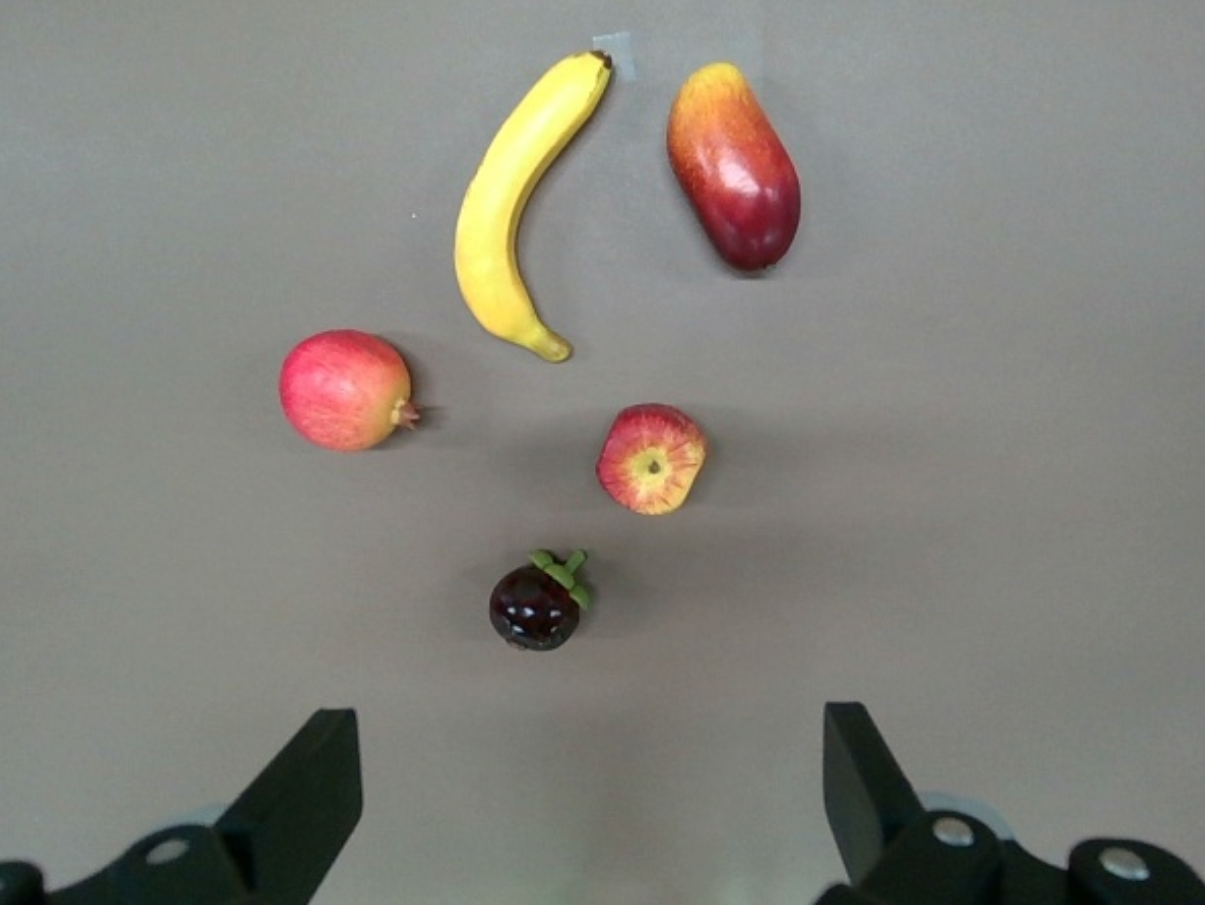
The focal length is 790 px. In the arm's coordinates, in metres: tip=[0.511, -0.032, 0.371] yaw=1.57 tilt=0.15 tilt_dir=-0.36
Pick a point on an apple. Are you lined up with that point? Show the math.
Apple: at (651, 456)
Where the gripper would land: (660, 391)
Offset right in the image: about -0.004 m
Offset up in the image: about -0.029 m
Image right, in the arm's axes = (cos(yaw), sin(yaw)) = (cos(1.57), sin(1.57)) = (0.001, 1.000)
Image up, in the arm's axes = (-sin(yaw), cos(yaw)) = (-1.000, 0.001)
Move = offset right * image right + offset up * image up = -0.004 * (0.001, 1.000) + (-0.029) * (-1.000, 0.001) = (0.029, -0.004) m
Goal = tip + move = (0.511, -0.032) + (0.029, -0.004) = (0.540, -0.036) m
Length of the move = sqrt(0.029^2 + (-0.004)^2) = 0.029 m
Lined up (within 0.02 m)? 0.029 >= 0.02, so no
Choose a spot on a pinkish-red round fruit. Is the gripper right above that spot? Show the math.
Pinkish-red round fruit: at (344, 377)
Where the gripper would land: (660, 391)
Offset right in the image: about -0.188 m
Offset up in the image: about 0.023 m
Image right, in the arm's axes = (cos(yaw), sin(yaw)) = (cos(1.57), sin(1.57)) = (0.001, 1.000)
Image up, in the arm's axes = (-sin(yaw), cos(yaw)) = (-1.000, 0.001)
Move = offset right * image right + offset up * image up = -0.188 * (0.001, 1.000) + 0.023 * (-1.000, 0.001) = (-0.023, -0.188) m
Goal = tip + move = (0.511, -0.032) + (-0.023, -0.188) = (0.488, -0.220) m
Length of the move = sqrt((-0.023)^2 + (-0.188)^2) = 0.189 m
Lined up (within 0.02 m)? 0.189 >= 0.02, so no
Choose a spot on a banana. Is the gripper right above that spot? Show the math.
Banana: at (565, 96)
Where the gripper would land: (660, 391)
Offset right in the image: about -0.052 m
Offset up in the image: about 0.184 m
Image right, in the arm's axes = (cos(yaw), sin(yaw)) = (cos(1.57), sin(1.57)) = (0.001, 1.000)
Image up, in the arm's axes = (-sin(yaw), cos(yaw)) = (-1.000, 0.001)
Move = offset right * image right + offset up * image up = -0.052 * (0.001, 1.000) + 0.184 * (-1.000, 0.001) = (-0.184, -0.052) m
Goal = tip + move = (0.511, -0.032) + (-0.184, -0.052) = (0.327, -0.084) m
Length of the move = sqrt((-0.184)^2 + (-0.052)^2) = 0.191 m
Lined up (within 0.02 m)? 0.191 >= 0.02, so no
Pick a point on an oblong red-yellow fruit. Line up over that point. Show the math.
Oblong red-yellow fruit: at (732, 167)
Where the gripper would land: (660, 391)
Offset right in the image: about 0.045 m
Offset up in the image: about 0.139 m
Image right, in the arm's axes = (cos(yaw), sin(yaw)) = (cos(1.57), sin(1.57)) = (0.001, 1.000)
Image up, in the arm's axes = (-sin(yaw), cos(yaw)) = (-1.000, 0.001)
Move = offset right * image right + offset up * image up = 0.045 * (0.001, 1.000) + 0.139 * (-1.000, 0.001) = (-0.139, 0.045) m
Goal = tip + move = (0.511, -0.032) + (-0.139, 0.045) = (0.372, 0.013) m
Length of the move = sqrt((-0.139)^2 + 0.045^2) = 0.146 m
Lined up to begin with (within 0.02 m)? 0.146 >= 0.02, so no
